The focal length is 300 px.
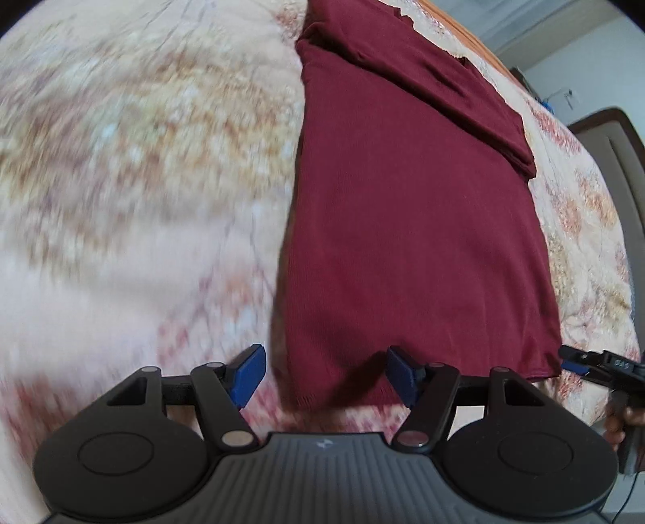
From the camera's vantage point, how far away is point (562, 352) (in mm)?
281

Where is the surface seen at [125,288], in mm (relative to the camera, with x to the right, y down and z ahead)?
(-85, 3, 106)

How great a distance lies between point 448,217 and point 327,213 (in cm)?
10.4

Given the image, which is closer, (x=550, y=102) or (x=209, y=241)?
(x=209, y=241)

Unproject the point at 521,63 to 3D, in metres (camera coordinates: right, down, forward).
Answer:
(1.693, -1.923, 1.722)

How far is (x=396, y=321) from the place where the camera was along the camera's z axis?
0.525 ft

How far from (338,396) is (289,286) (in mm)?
58

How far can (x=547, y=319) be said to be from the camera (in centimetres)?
29.2

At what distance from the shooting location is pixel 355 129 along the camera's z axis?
0.191 metres

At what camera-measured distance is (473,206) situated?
0.236 meters

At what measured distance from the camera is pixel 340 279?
0.153m

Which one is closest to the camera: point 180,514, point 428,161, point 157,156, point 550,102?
point 180,514

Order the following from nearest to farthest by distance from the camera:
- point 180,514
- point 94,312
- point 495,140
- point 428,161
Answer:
1. point 180,514
2. point 94,312
3. point 428,161
4. point 495,140

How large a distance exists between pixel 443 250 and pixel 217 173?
14.9 centimetres

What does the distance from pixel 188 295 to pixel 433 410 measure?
0.105m

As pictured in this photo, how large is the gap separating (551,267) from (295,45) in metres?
0.409

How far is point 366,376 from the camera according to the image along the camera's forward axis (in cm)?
14.6

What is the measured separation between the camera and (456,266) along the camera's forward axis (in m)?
0.197

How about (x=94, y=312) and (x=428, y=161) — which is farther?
(x=428, y=161)

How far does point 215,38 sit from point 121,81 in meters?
0.075

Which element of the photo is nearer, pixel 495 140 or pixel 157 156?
pixel 157 156

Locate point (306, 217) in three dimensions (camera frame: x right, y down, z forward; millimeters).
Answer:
(-12, -33, 154)

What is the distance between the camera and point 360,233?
169 mm
